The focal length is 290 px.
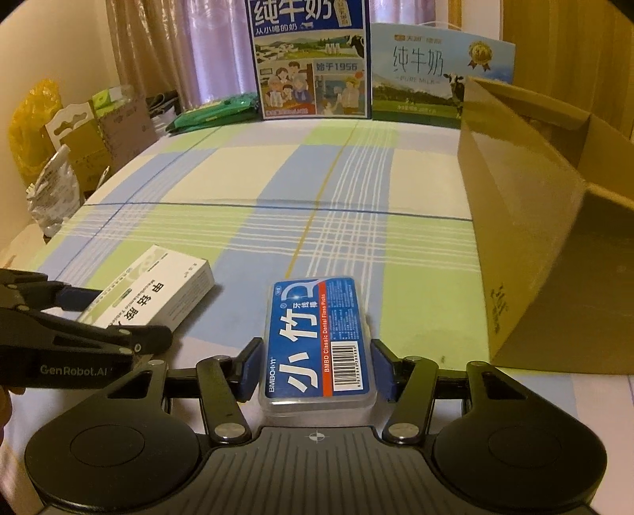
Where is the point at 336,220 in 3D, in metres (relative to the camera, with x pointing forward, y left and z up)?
(0.289, -0.020, 0.053)

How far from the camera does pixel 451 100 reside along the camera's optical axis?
0.44 metres

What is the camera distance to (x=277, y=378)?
0.12 m

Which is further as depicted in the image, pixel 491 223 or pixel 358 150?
pixel 358 150

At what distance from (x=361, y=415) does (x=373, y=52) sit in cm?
55.0

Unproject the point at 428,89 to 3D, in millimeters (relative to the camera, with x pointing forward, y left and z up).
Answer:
(439, -205, 338)

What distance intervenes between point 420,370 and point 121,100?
157.8cm

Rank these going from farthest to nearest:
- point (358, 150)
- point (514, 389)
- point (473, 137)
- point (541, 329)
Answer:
point (358, 150)
point (473, 137)
point (541, 329)
point (514, 389)

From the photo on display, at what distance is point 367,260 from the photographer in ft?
0.80

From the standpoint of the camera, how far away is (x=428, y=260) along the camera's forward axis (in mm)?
239

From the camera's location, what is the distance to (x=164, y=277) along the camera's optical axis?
0.20 meters

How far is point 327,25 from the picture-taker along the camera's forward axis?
39.1 cm

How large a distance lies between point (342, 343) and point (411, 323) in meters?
0.09

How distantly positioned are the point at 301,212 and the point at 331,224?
38 millimetres

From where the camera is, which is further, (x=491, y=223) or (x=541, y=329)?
(x=491, y=223)

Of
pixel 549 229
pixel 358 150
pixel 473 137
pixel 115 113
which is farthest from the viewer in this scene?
pixel 115 113

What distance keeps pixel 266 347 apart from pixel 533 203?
6.05 inches

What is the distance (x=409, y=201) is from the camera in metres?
0.30

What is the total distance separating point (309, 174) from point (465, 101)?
0.23 metres

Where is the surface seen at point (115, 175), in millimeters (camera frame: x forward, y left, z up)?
(454, 385, 190)

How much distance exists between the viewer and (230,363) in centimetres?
10.1

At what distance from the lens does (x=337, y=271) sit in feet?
0.78

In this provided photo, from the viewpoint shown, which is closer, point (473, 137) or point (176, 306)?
point (176, 306)
